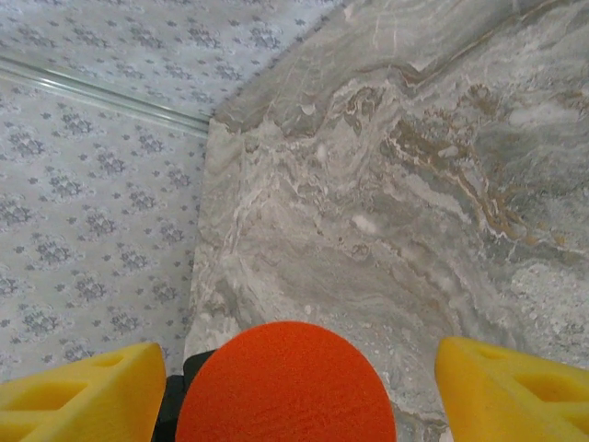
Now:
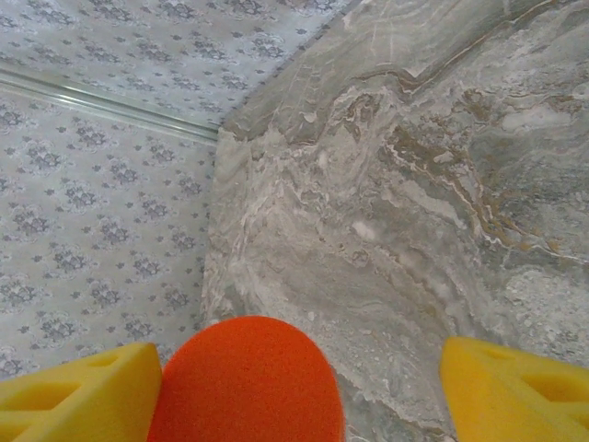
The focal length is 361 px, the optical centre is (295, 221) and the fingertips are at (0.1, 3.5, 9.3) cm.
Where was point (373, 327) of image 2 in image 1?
[373, 320]
